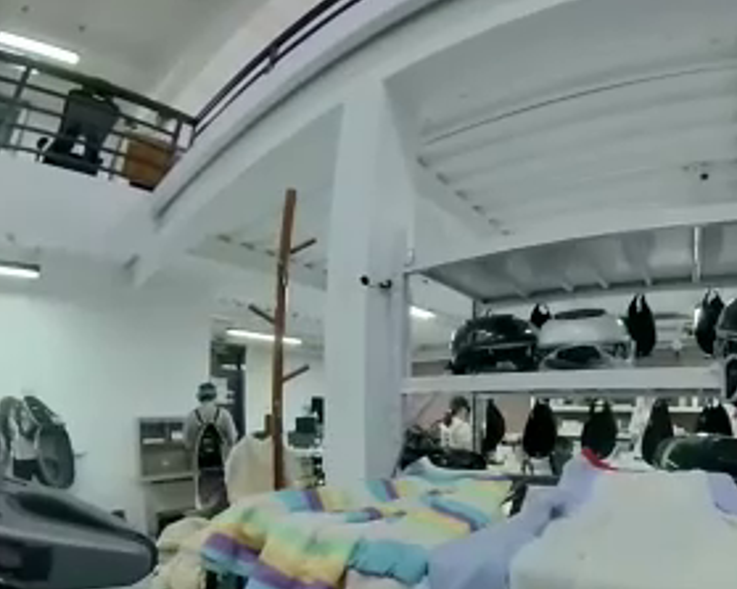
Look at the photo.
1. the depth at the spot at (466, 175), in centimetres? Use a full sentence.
The spot at (466, 175) has a depth from the camera of 280 centimetres.
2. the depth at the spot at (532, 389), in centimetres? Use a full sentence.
The spot at (532, 389) has a depth from the camera of 104 centimetres.
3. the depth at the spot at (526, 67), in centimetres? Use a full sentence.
The spot at (526, 67) has a depth from the camera of 180 centimetres.
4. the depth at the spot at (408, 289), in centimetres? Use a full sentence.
The spot at (408, 289) has a depth from the camera of 155 centimetres.
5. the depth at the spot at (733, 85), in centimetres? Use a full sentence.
The spot at (733, 85) has a depth from the camera of 146 centimetres.
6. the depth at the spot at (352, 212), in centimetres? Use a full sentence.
The spot at (352, 212) has a depth from the camera of 161 centimetres.
